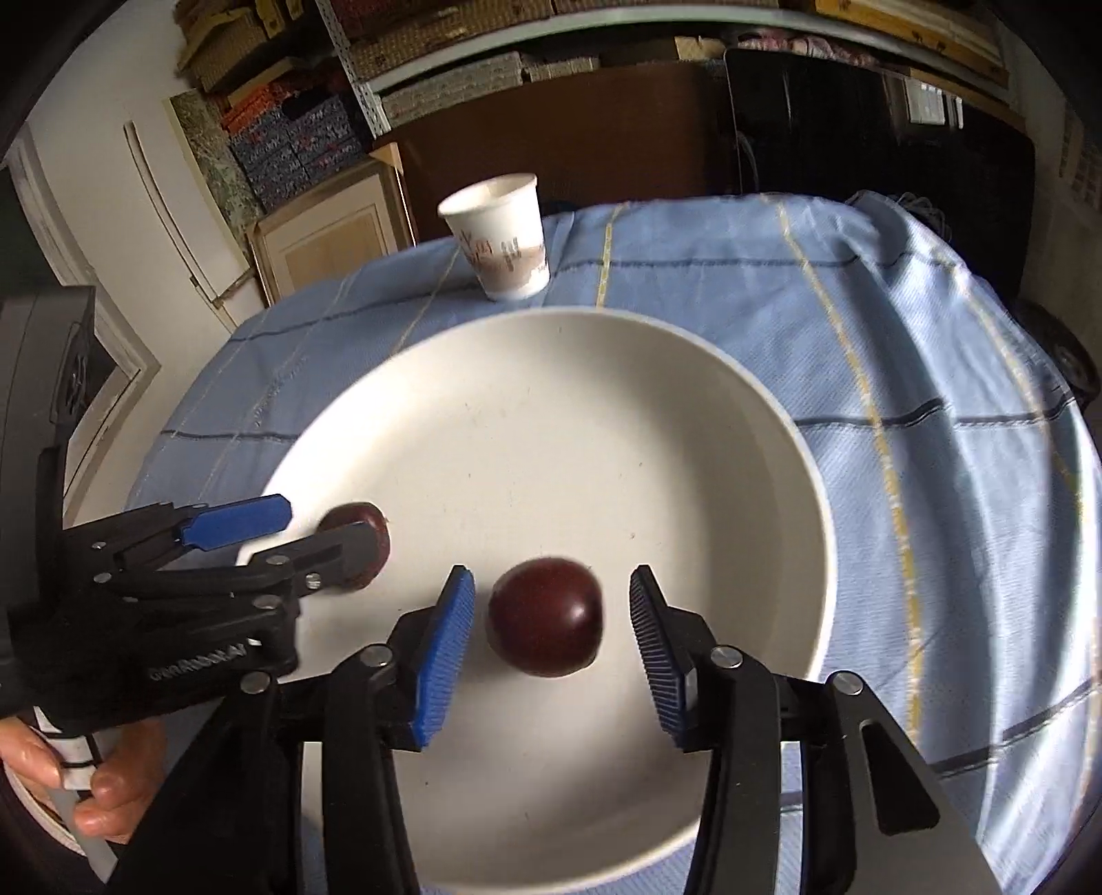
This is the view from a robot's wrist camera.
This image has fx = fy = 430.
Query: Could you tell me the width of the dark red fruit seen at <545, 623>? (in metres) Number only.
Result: 0.03
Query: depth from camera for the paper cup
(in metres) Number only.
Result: 0.25
